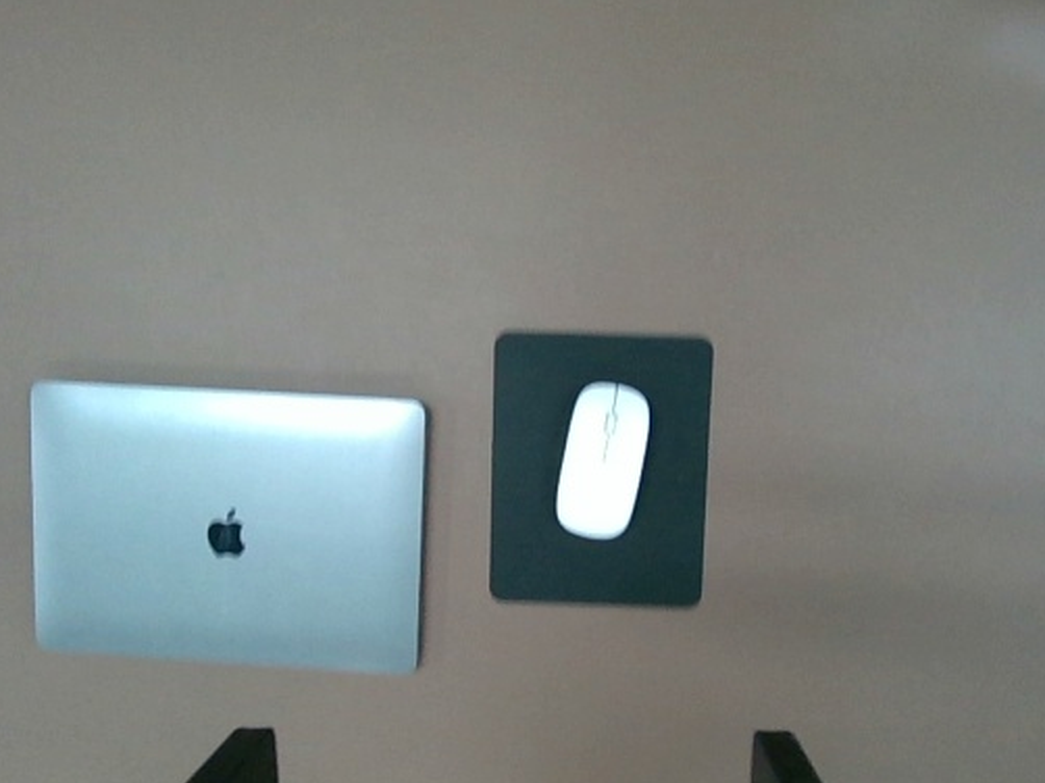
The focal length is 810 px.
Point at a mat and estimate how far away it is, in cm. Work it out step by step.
Pixel: (529, 561)
Endpoints: (596, 603), (604, 336)
Apparent size = sqrt((604 - 596)^2 + (603 - 336)^2) = 267 px
Real size: about 20.5 cm
Distance from the camera = focal length * real size / apparent size = 810 * 20.5 / 267 = 62.2 cm
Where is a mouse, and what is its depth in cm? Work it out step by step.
Pixel: (604, 461)
Endpoints: (587, 538), (619, 383)
Apparent size = sqrt((619 - 587)^2 + (538 - 383)^2) = 158 px
Real size: about 11.8 cm
Distance from the camera = focal length * real size / apparent size = 810 * 11.8 / 158 = 60.5 cm
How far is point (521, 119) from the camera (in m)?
0.59
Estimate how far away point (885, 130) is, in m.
0.59
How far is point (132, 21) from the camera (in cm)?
58.8
